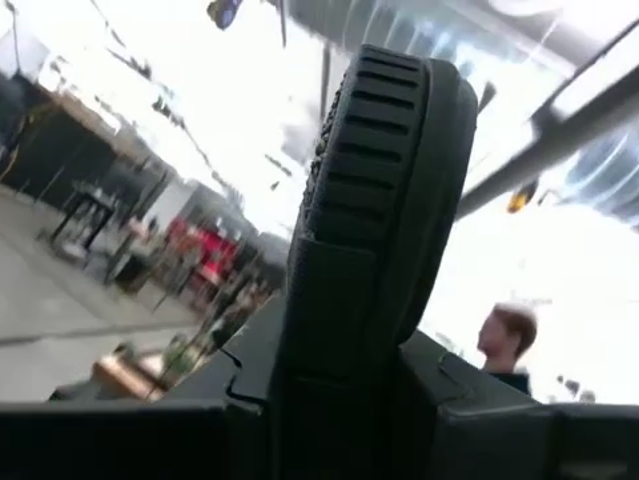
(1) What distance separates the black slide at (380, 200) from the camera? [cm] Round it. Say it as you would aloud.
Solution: Seven centimetres
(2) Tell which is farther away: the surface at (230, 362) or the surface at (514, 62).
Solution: The surface at (514, 62)
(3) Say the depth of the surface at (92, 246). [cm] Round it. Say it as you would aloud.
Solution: Five hundred thirty-six centimetres
